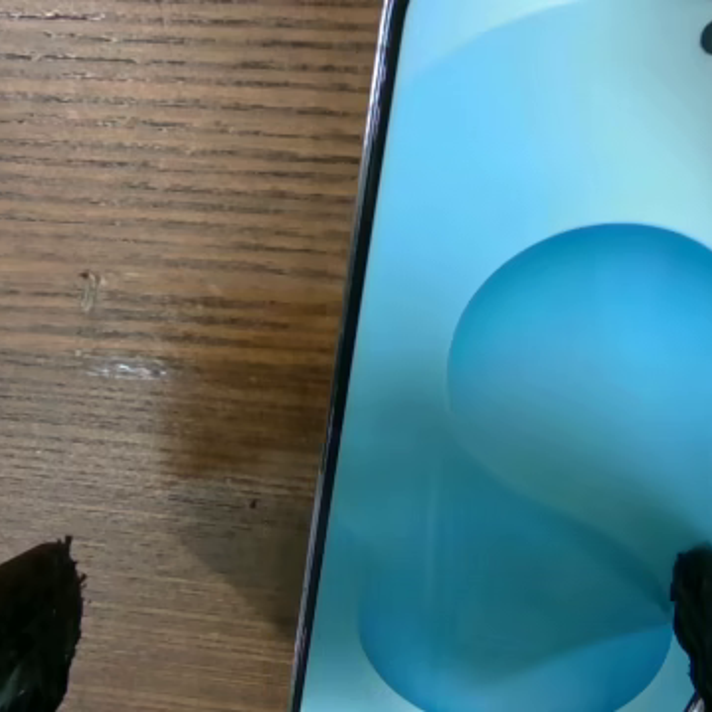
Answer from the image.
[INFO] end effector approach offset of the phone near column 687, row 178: 0.6 centimeters
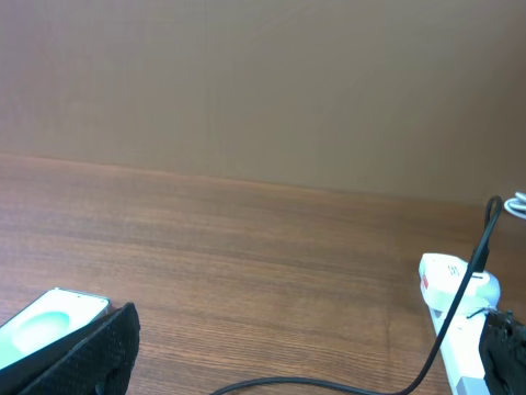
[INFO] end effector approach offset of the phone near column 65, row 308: 17.7 centimeters
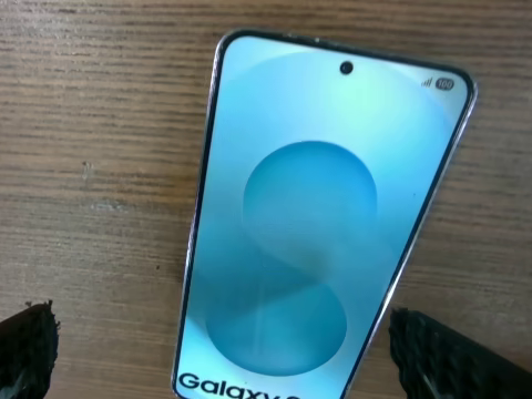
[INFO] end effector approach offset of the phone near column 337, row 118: 3.1 centimeters
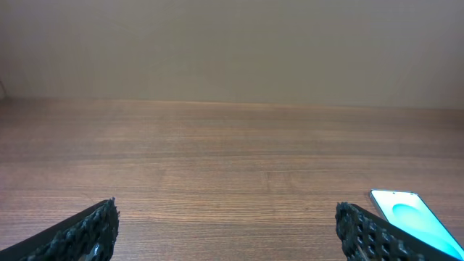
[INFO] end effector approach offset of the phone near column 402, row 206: 17.4 centimeters
